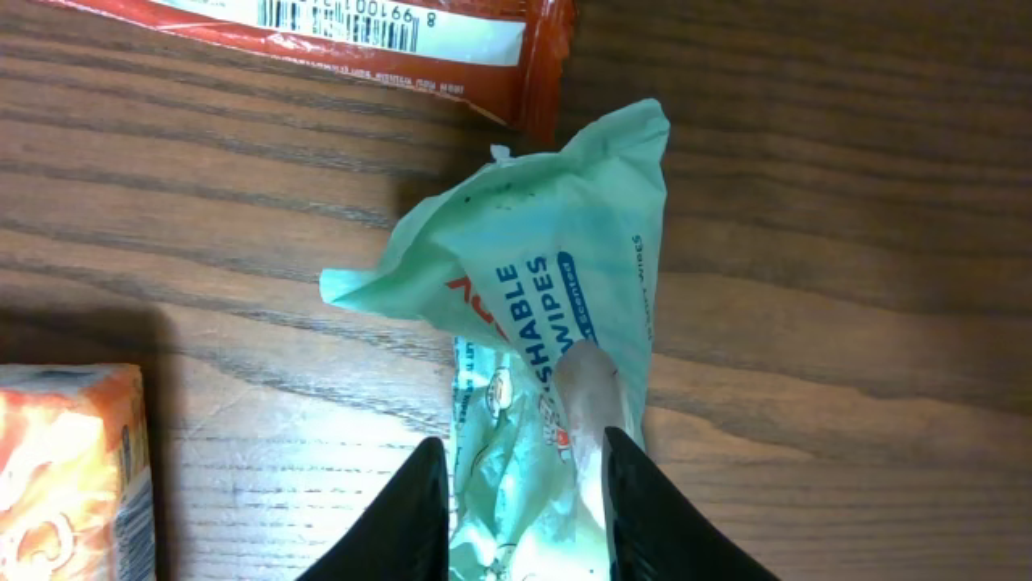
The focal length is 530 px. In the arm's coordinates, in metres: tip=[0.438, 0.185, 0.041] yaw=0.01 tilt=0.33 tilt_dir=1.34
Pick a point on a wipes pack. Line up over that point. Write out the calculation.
Wipes pack: at (521, 259)
Going straight down, the gripper lands at: (505, 450)
Offset right in the image ≈ 0.003 m
Offset up in the image ≈ 0.040 m
Image right, in the arm's axes = (cos(yaw), sin(yaw)) = (cos(0.01), sin(0.01)) = (1.000, 0.010)
Image up, in the arm's axes = (-sin(yaw), cos(yaw)) = (-0.010, 1.000)
Move = offset right × image right + offset up × image up = 0.003 × (1.000, 0.010) + 0.040 × (-0.010, 1.000) = (0.003, 0.040) m
Target = tip + move = (0.438, 0.185) + (0.003, 0.040) = (0.441, 0.225) m
Distance to move = √(0.003² + 0.040²) = 0.040 m
Lined up before moving (within 0.02 m)? 0.040 ≥ 0.02, so no
